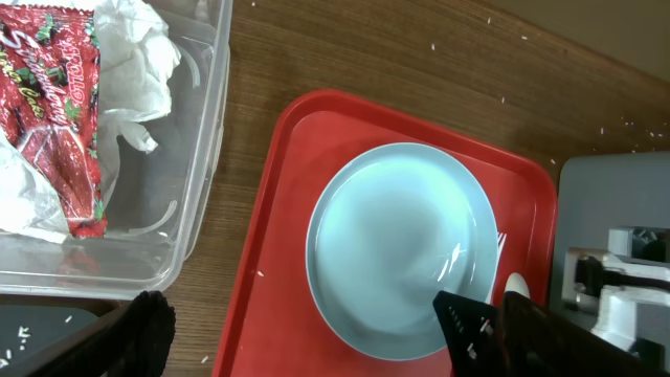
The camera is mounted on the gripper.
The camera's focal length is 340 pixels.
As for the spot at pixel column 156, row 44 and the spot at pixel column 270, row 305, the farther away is the spot at pixel column 270, row 305.
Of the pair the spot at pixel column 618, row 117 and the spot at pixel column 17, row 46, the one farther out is the spot at pixel column 618, row 117.
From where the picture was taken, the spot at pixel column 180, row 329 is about 25.7 centimeters away.
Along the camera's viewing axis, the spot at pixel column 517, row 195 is 35.2 centimeters out.
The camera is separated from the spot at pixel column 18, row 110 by 19.0 centimeters.
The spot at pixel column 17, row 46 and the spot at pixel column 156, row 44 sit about 7.5 centimeters from each other.
